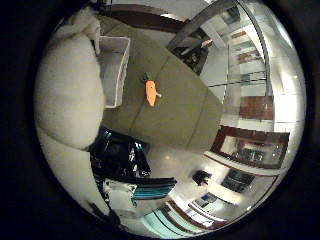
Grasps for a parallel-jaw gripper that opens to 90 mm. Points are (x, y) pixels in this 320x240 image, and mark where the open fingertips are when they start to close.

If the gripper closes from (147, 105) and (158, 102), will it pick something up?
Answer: No

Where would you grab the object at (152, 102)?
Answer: [[145, 94], [156, 93]]

